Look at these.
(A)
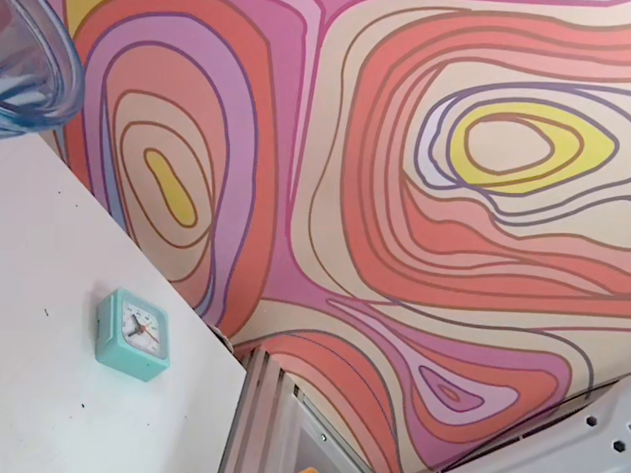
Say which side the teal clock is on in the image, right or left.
Left.

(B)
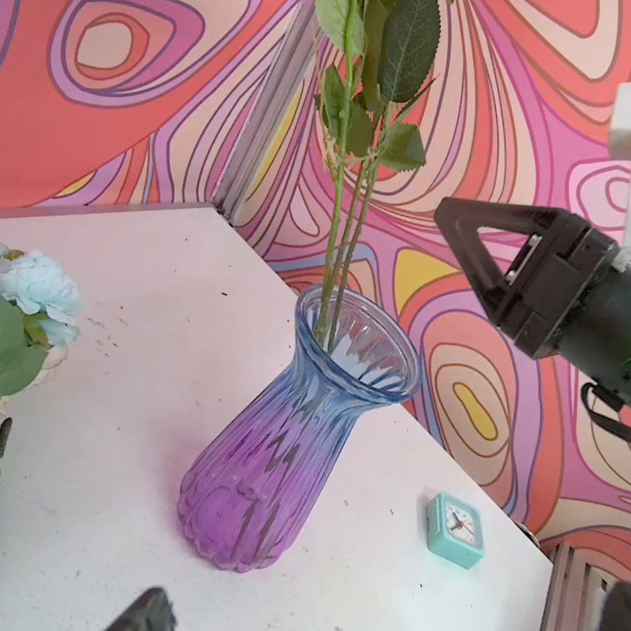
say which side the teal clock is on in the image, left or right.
Right.

